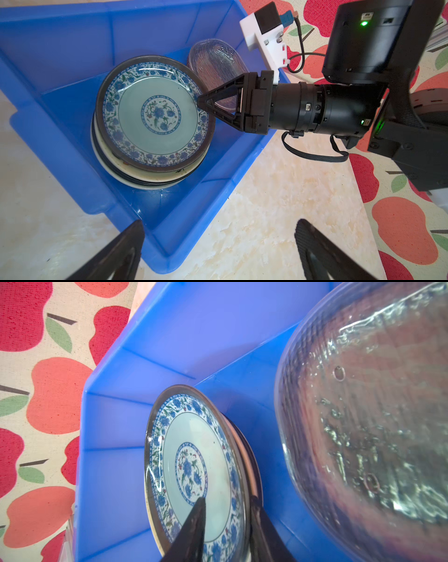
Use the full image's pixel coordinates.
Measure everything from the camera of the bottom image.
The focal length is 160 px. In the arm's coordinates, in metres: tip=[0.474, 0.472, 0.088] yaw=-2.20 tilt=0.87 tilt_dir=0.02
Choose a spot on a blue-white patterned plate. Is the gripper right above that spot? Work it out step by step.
Blue-white patterned plate: at (194, 467)
Spot straight below the gripper: (236, 498)
Offset right in the picture ≈ -0.055 m
Offset up in the picture ≈ 0.014 m
Picture right, in the arm's axes = (cos(yaw), sin(yaw)) = (cos(-2.20), sin(-2.20)) = (-0.589, -0.808)
Picture up, in the arm's axes = (-sin(yaw), cos(yaw)) = (0.808, -0.589)
Move = offset right × picture right + offset up × picture up = -0.055 × (-0.589, -0.808) + 0.014 × (0.808, -0.589) = (0.044, 0.036) m
Target = tip + move = (0.474, 0.472) + (0.044, 0.036) = (0.518, 0.508) m
Distance to move = √(0.044² + 0.036²) = 0.057 m
Lined up (within 0.02 m)? 0.057 ≥ 0.02, so no
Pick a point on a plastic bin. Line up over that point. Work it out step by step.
Plastic bin: at (169, 330)
Spot straight below the gripper: (236, 498)
Offset right in the picture ≈ -0.038 m
Offset up in the picture ≈ 0.116 m
Picture right, in the arm's axes = (cos(yaw), sin(yaw)) = (cos(-2.20), sin(-2.20)) = (-0.589, -0.808)
Picture up, in the arm's axes = (-sin(yaw), cos(yaw)) = (0.808, -0.589)
Move = offset right × picture right + offset up × picture up = -0.038 × (-0.589, -0.808) + 0.116 × (0.808, -0.589) = (0.116, -0.038) m
Target = tip + move = (0.474, 0.472) + (0.116, -0.038) = (0.590, 0.434) m
Distance to move = √(0.116² + (-0.038)²) = 0.122 m
Already lined up (within 0.02 m)? 0.122 ≥ 0.02, so no
